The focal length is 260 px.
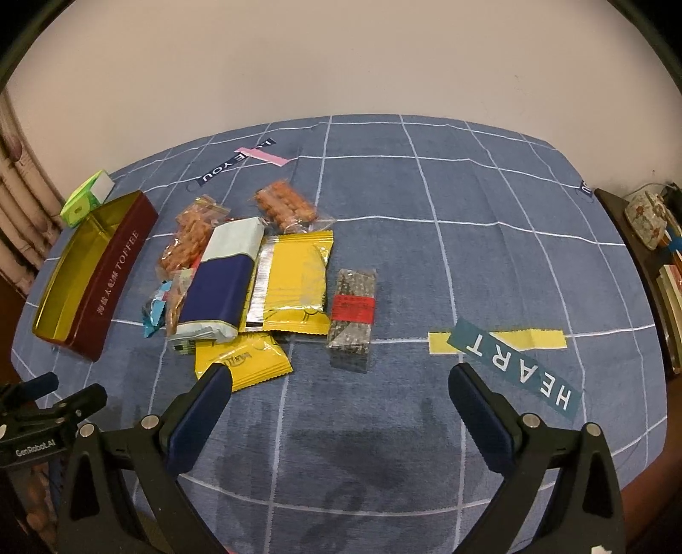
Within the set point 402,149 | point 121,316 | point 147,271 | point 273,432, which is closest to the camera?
point 273,432

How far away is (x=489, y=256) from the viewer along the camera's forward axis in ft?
0.719

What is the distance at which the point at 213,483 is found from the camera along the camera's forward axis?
0.445 feet

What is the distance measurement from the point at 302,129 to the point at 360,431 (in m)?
0.443

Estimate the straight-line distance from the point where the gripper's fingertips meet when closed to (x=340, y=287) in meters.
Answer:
0.061

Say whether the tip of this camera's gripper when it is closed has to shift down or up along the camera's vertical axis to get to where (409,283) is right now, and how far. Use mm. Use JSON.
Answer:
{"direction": "up", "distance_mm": 43}

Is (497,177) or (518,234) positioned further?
(497,177)

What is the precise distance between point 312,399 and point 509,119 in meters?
0.561

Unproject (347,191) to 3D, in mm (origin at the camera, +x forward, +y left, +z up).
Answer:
(282, -8, 112)

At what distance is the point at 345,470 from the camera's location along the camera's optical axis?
14.2cm

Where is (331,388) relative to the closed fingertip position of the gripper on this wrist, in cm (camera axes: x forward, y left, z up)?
(4.4, 0.7, -3.1)

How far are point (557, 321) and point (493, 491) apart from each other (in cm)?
15.4

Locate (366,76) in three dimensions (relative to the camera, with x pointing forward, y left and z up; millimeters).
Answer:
(341, -46, 369)

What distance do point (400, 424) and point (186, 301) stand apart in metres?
0.183

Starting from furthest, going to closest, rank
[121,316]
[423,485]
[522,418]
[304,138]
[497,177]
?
1. [304,138]
2. [497,177]
3. [121,316]
4. [423,485]
5. [522,418]

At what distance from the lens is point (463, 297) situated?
7.88 inches

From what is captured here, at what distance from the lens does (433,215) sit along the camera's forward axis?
0.252m

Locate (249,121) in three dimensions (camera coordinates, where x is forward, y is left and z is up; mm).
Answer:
(421, 179, 336)

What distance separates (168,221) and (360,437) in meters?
0.343

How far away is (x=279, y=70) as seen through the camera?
1.105 feet

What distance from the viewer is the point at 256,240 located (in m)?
0.211

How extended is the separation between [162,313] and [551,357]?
333 mm

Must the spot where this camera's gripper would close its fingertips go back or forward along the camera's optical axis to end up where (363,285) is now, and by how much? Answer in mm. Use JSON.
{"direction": "forward", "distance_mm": 45}

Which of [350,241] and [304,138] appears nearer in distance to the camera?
[350,241]

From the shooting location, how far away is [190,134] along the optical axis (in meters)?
0.434

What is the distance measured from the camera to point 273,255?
0.211 metres

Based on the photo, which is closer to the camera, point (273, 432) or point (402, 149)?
point (273, 432)
